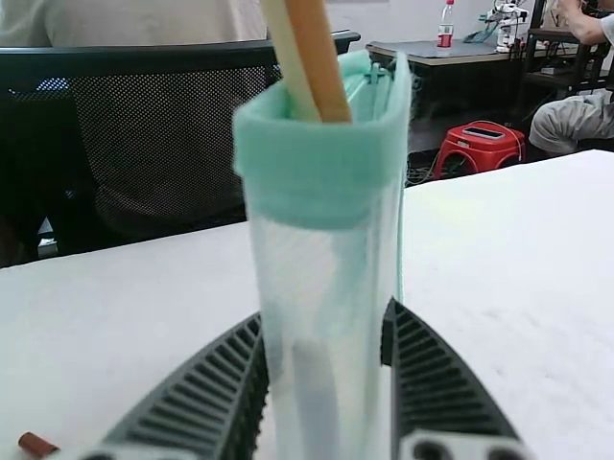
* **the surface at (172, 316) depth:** 361 mm
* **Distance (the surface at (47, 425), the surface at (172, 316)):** 112 mm
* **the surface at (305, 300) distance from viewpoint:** 100 mm
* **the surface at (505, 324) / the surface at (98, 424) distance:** 302 mm
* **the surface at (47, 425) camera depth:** 280 mm
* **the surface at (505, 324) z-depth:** 346 mm
